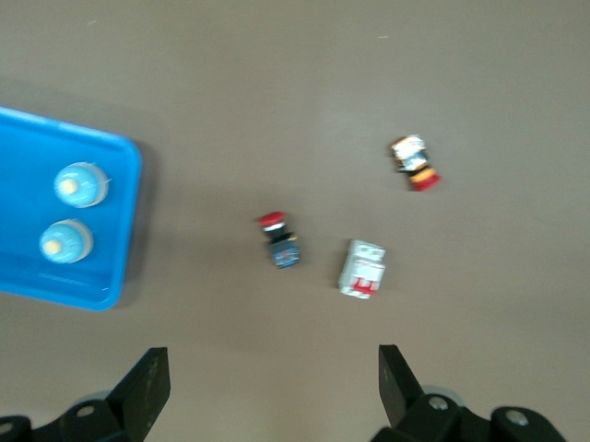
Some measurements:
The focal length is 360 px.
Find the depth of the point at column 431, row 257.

54.8 centimeters

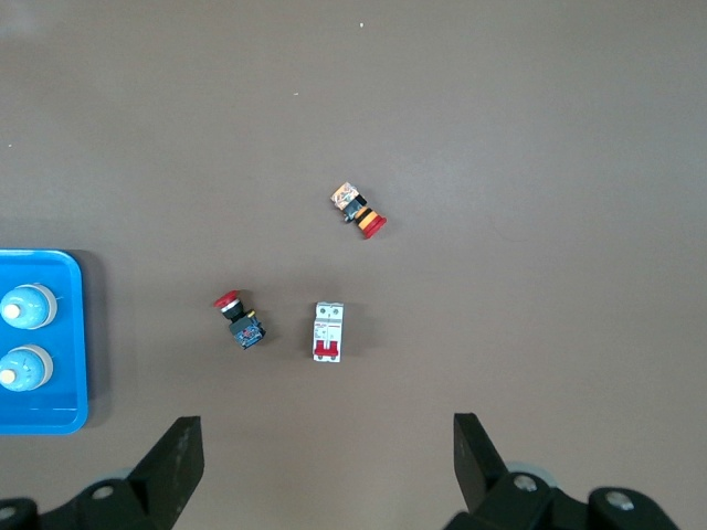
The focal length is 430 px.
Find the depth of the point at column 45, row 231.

60.1 centimeters

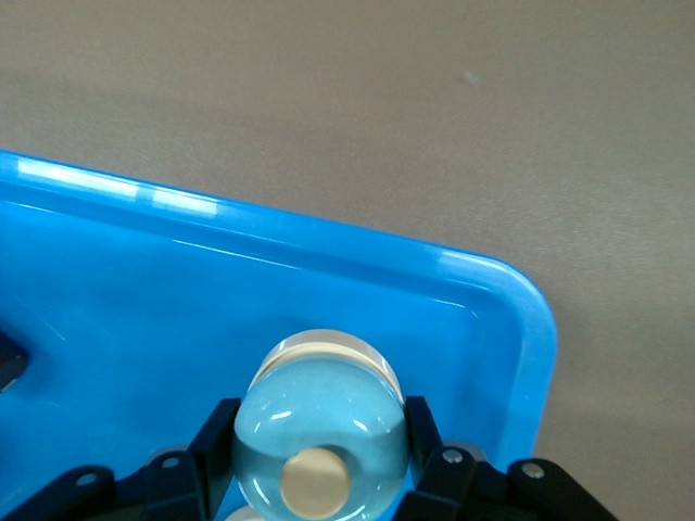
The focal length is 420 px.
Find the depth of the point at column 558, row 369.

19.9 centimeters

